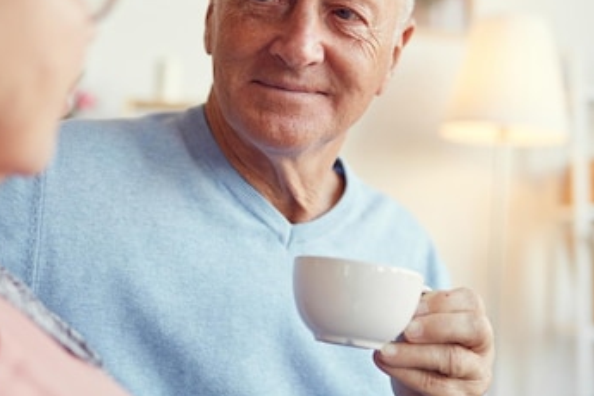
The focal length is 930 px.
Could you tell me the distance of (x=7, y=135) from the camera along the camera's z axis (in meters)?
0.53

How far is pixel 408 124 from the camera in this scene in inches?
132

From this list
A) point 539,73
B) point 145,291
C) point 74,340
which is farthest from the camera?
point 539,73

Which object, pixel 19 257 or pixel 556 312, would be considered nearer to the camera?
pixel 19 257

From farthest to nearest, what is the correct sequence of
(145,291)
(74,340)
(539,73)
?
(539,73)
(145,291)
(74,340)

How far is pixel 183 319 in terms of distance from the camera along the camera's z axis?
1140 millimetres

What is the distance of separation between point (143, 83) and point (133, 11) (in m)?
0.25

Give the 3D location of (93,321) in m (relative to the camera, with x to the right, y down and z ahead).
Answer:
(-0.24, 0.15, 1.13)

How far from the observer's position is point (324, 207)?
1341mm

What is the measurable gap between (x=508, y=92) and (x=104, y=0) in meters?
2.45

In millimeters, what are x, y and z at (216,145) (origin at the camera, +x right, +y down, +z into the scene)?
(-109, -71, 1269)

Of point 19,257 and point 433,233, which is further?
point 433,233

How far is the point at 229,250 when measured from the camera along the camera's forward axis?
1.19m

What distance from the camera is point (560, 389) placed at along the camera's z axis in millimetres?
3393

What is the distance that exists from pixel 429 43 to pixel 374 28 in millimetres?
2121

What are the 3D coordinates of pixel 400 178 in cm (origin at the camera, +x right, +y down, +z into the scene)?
(37, -7, 335)

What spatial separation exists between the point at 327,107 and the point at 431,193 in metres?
2.12

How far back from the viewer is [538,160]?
343cm

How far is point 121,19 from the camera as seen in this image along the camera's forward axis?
3226 mm

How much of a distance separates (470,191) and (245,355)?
2356mm

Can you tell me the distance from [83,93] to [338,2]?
201cm

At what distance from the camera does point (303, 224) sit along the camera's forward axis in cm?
126
